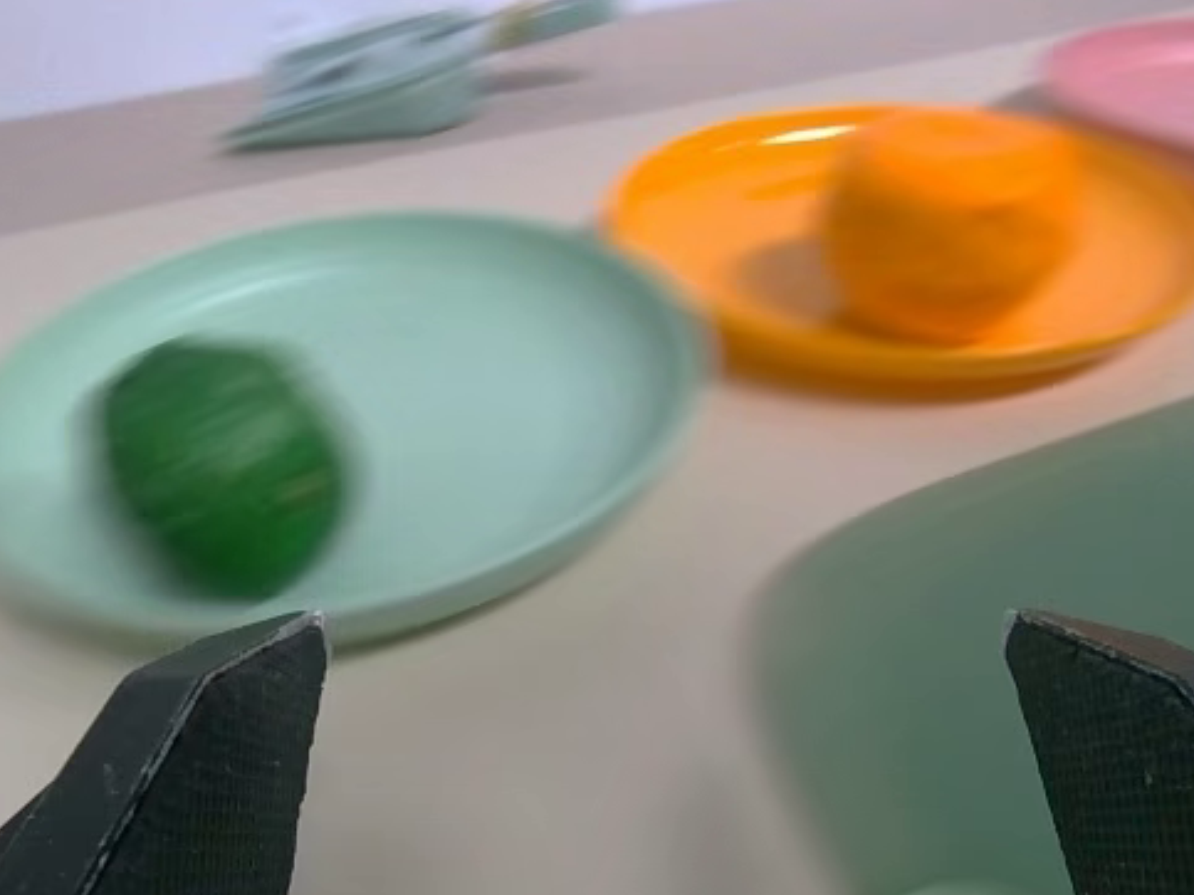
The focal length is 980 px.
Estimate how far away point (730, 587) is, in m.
0.22
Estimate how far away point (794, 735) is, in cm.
18.5
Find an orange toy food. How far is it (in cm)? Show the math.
Location: (955, 203)
Endpoints: (826, 204), (1068, 244)
Apparent size = √((1068 - 826)² + (244 - 204)²) = 245 px
Real size ≈ 6.7 cm
Distance from the camera = focal length × real size / apparent size = 980 × 6.7 / 245 = 26.8 cm
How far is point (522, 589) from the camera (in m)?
0.22
